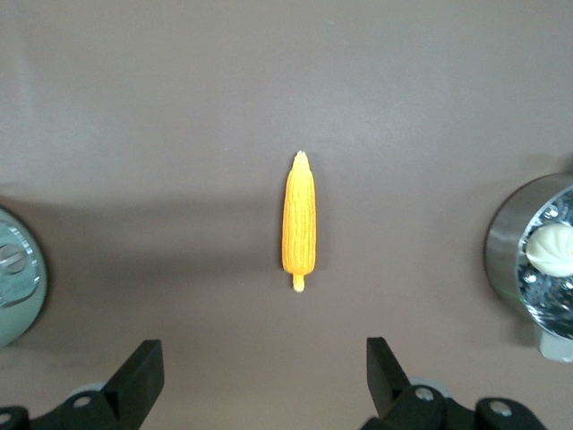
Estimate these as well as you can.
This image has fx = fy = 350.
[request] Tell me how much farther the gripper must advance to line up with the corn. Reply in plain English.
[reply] Looks like 13.2 in.
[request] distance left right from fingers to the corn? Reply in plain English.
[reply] Close to 1.2 in to the right.
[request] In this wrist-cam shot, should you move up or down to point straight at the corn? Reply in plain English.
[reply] I'd say up.
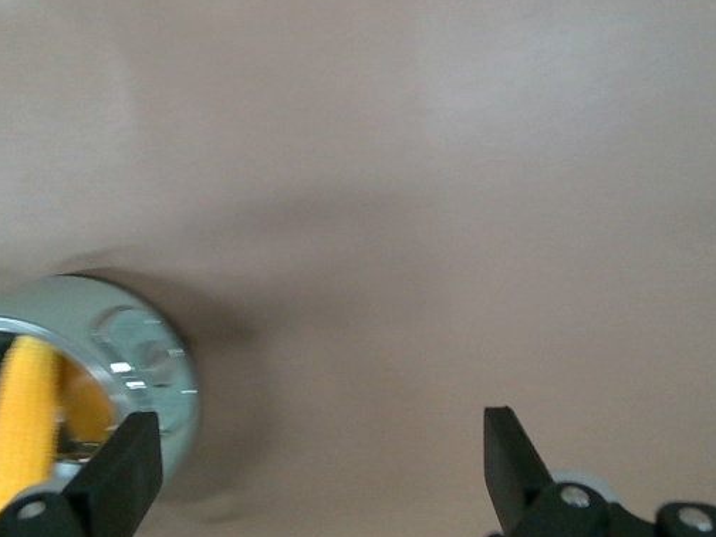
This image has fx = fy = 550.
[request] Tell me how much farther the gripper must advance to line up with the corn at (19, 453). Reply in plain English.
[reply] Looks like 10.6 in.
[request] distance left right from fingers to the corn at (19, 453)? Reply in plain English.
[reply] Close to 10.6 in to the left.
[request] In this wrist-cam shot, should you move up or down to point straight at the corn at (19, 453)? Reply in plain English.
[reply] I'd say down.
